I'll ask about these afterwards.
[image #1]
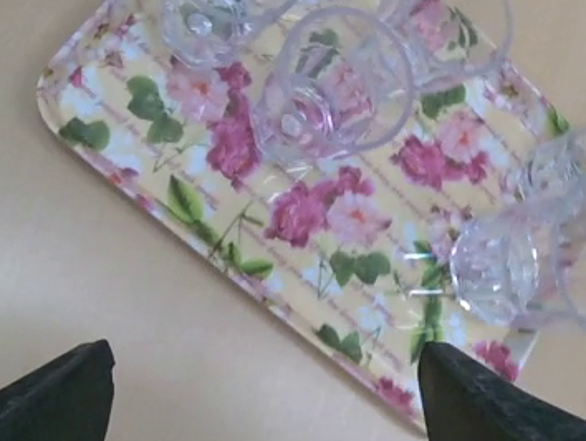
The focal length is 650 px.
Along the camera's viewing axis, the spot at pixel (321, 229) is 348 mm out.
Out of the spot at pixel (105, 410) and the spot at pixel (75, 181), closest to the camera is the spot at pixel (105, 410).
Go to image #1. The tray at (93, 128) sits 314 mm from the camera.
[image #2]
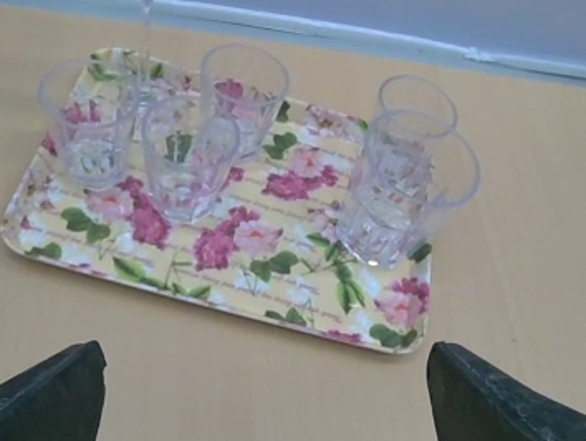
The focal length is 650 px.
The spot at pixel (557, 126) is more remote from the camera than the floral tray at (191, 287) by 208 mm.
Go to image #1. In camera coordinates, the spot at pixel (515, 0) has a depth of 432 mm.
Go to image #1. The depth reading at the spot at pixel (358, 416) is 343 mm.
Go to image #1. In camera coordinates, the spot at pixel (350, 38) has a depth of 372 mm.
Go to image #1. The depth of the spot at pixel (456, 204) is 384 mm.
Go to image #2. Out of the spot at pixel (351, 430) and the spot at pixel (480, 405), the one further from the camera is the spot at pixel (351, 430).
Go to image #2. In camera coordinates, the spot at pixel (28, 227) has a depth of 436 mm.
